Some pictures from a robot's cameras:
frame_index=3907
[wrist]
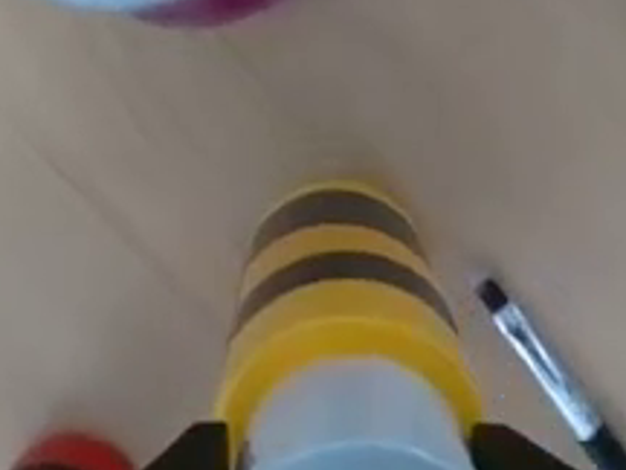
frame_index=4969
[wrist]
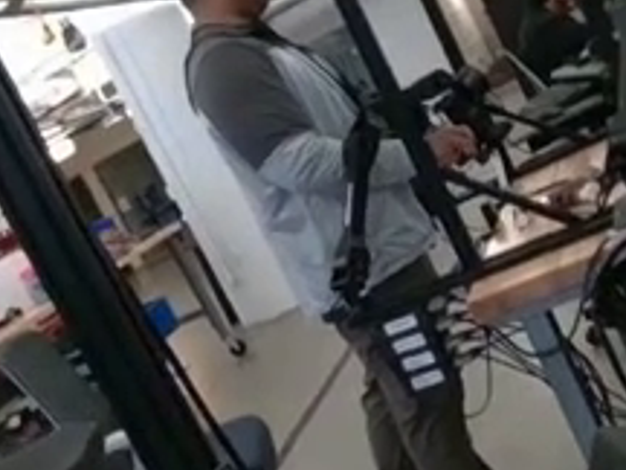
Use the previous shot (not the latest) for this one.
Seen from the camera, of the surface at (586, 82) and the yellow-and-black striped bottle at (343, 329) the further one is the surface at (586, 82).
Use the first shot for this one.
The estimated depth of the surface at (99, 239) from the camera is 19.0 cm.
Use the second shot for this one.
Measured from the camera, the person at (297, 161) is 219.9 cm away.
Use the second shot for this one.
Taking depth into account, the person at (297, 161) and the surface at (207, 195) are 353.0 cm apart.
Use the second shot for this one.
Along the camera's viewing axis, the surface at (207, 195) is 567.7 cm out.
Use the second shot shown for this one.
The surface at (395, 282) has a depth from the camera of 209.3 cm.
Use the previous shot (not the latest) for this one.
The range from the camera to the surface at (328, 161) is 17.9 cm.
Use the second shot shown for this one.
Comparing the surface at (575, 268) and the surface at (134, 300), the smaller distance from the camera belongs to the surface at (134, 300).
